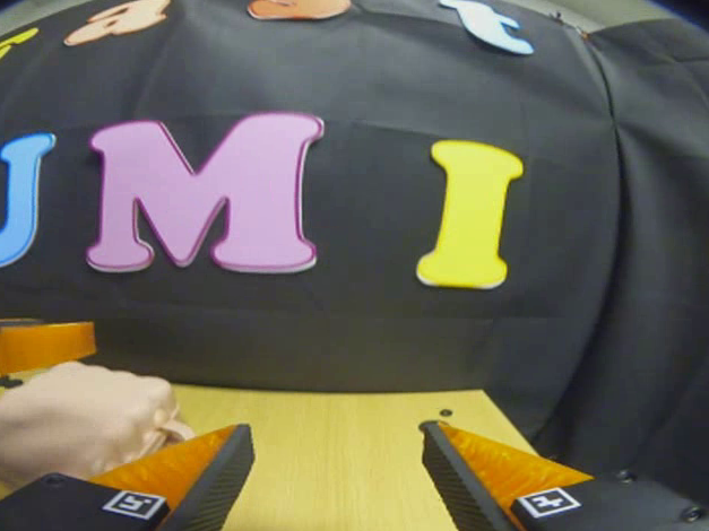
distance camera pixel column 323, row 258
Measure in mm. Approx. 508 millimetres
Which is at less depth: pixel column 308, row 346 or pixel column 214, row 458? Pixel column 214, row 458
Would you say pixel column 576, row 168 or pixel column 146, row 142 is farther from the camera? Pixel column 576, row 168
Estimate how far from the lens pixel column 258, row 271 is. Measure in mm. Approx. 497 millimetres
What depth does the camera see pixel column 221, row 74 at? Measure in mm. Approx. 407 millimetres
